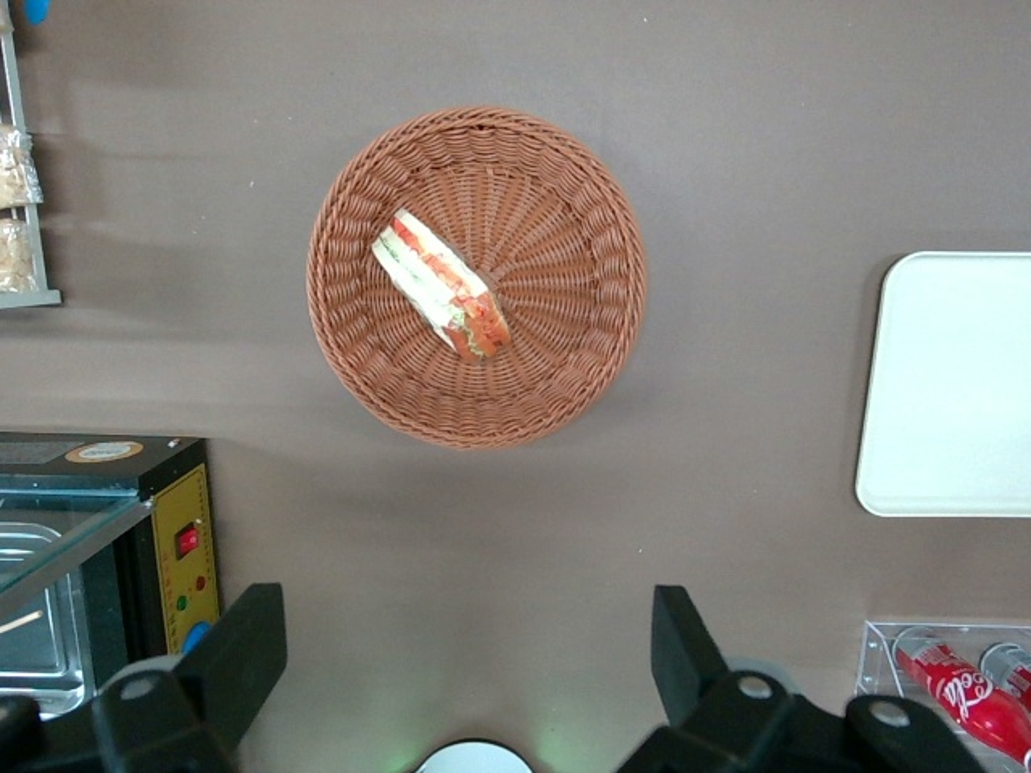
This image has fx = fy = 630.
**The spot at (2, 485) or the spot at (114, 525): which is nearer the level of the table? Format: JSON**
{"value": "spot at (2, 485)"}

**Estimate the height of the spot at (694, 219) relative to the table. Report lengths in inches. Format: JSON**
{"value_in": 0.0}

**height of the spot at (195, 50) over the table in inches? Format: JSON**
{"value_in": 0.0}

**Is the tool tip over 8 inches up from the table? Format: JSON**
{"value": true}

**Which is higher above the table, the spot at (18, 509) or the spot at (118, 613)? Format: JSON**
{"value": "spot at (118, 613)"}

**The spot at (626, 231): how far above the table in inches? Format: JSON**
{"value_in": 2.1}

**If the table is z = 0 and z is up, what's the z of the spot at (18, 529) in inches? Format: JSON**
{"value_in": 4.4}

